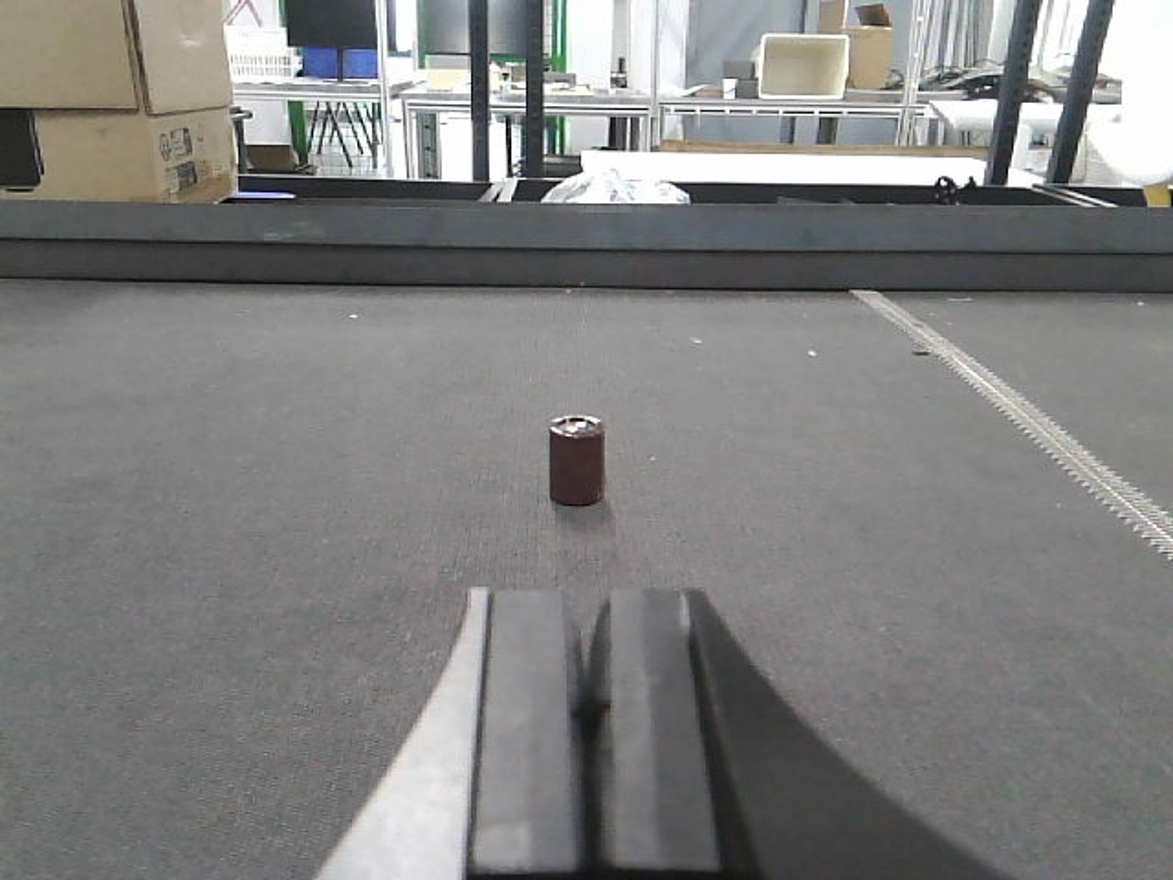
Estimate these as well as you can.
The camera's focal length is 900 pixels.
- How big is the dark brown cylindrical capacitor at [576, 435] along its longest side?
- 4.9 centimetres.
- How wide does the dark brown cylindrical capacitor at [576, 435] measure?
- 2.8 centimetres.
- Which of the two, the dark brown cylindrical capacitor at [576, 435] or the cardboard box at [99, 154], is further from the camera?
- The cardboard box.
